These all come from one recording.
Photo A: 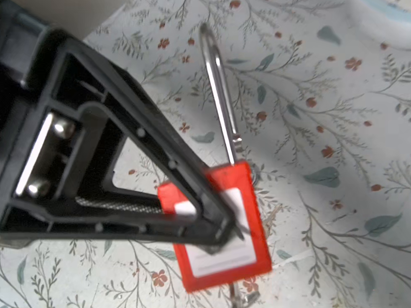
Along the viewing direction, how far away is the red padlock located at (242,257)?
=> It's 11.2 cm away.
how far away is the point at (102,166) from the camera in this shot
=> 13.6 cm.
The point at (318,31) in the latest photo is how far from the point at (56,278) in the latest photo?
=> I'd say 38.5 cm.
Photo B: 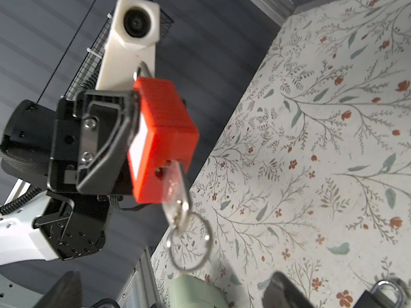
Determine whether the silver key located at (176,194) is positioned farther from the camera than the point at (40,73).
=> No.
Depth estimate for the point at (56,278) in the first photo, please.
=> The depth is 29.9 cm.
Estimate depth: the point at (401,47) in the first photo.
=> 28.2 cm or so.
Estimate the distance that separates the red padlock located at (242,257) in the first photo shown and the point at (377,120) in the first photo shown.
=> Around 22.9 cm.
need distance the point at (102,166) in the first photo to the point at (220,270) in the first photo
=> Around 7.1 cm, point to point.
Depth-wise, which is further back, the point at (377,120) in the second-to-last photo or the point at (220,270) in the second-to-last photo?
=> the point at (377,120) in the second-to-last photo
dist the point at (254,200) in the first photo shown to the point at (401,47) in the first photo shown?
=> My estimate is 27.5 cm.
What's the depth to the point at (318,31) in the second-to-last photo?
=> Maybe 32.8 cm.
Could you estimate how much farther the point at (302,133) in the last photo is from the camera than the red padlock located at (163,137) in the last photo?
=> Roughly 38.7 cm.
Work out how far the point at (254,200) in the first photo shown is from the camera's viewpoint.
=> Its depth is about 11.2 cm.
